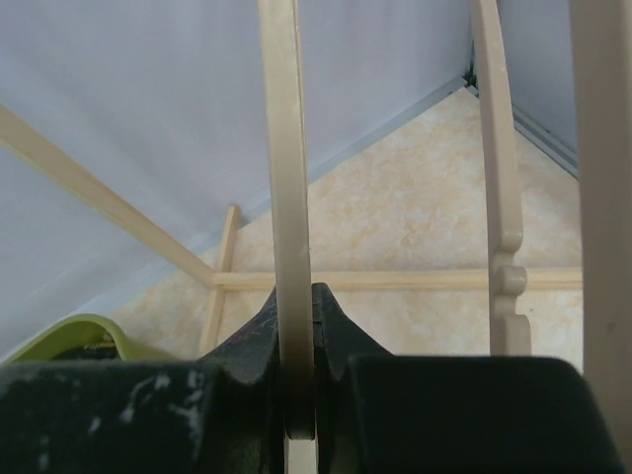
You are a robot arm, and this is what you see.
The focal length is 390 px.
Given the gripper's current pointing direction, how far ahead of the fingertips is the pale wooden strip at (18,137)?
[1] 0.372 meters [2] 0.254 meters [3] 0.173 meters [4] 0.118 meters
[3] 0.173 meters
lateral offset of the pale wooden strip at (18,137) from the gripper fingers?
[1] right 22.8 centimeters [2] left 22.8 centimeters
[2] left 22.8 centimeters
